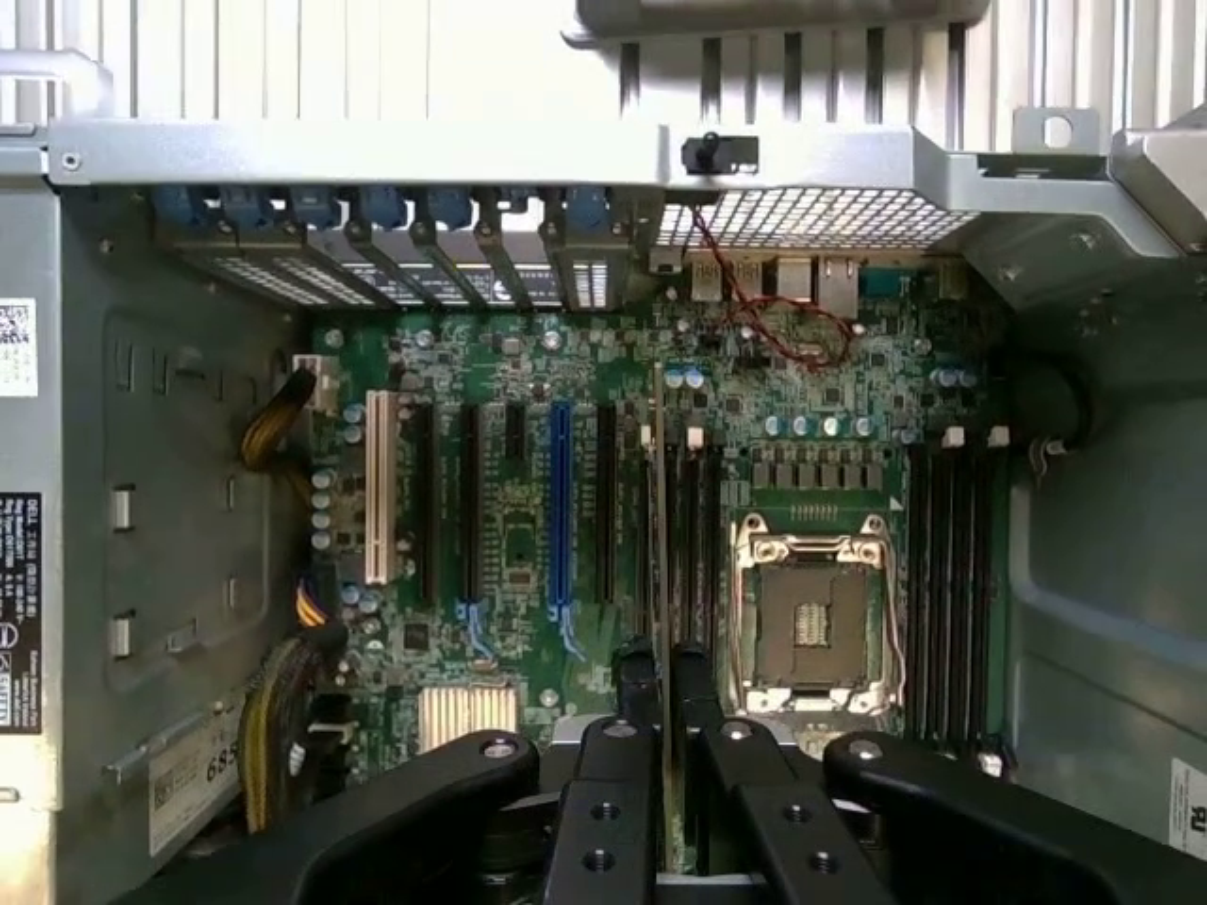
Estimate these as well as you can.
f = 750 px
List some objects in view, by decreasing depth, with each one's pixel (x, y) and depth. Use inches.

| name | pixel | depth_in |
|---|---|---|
| green motherboard | [506, 500] | 13.4 |
| red wire | [747, 308] | 13.2 |
| black yellow cable bundle | [310, 613] | 11.9 |
| black yellow cable bundle | [263, 440] | 10.7 |
| black yellow cable bundle | [278, 702] | 10.2 |
| metal computer case | [157, 587] | 9.3 |

